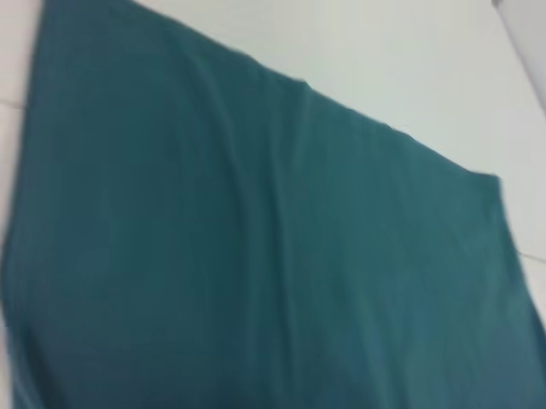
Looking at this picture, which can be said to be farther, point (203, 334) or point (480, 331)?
point (480, 331)

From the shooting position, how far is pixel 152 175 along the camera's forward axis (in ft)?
1.08

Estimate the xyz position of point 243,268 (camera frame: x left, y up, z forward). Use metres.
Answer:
(0.016, -0.040, 0.340)

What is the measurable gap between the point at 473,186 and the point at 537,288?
140 mm

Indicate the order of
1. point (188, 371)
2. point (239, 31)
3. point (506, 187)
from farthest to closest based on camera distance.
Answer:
1. point (506, 187)
2. point (239, 31)
3. point (188, 371)

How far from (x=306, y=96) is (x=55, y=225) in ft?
0.88

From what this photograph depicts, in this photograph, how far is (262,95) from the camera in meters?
0.43

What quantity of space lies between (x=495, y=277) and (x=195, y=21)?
38.2cm

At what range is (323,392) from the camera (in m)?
0.33

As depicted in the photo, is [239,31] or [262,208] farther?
[239,31]

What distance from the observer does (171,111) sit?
364mm

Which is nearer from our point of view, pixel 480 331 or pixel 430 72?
pixel 480 331

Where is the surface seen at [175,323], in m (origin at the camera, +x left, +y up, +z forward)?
(0.052, -0.065, 0.293)

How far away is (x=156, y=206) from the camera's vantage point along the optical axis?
12.63 inches

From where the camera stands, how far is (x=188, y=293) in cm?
30.7

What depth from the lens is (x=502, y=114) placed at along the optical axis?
0.79 metres

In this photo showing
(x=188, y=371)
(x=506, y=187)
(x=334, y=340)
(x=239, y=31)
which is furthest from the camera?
(x=506, y=187)

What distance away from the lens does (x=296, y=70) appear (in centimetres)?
49.0

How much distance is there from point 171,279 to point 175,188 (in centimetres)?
6.3

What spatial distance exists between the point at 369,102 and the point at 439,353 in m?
0.27

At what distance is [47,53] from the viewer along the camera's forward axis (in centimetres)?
32.1

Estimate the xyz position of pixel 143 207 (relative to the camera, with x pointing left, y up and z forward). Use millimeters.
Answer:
(75, 0, 315)

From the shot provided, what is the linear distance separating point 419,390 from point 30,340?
275mm
